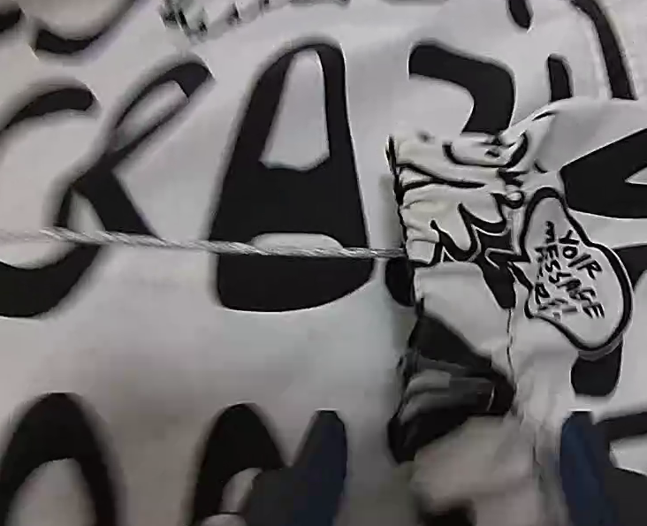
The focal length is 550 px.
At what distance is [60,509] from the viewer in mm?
111

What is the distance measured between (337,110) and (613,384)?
11.7 cm

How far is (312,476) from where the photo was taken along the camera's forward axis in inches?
3.75

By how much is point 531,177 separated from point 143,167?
11.4cm

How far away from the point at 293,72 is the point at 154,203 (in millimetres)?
63

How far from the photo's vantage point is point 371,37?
18.2 centimetres

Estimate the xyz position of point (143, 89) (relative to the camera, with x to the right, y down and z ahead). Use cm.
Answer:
(-6.4, -5.9, 17.6)

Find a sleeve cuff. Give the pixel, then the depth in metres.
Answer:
(503, 256), 0.136 metres

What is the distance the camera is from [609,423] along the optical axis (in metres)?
0.13

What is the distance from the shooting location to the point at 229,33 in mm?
186

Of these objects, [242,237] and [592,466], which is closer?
[592,466]

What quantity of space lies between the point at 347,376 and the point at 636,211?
4.27 inches

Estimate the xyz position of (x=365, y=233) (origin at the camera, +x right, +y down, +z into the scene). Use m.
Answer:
(0.012, -0.008, 0.154)

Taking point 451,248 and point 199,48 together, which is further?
point 199,48

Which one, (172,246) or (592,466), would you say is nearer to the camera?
(592,466)

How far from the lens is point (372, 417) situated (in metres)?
0.13

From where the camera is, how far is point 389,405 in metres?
0.13

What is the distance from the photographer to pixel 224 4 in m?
0.20
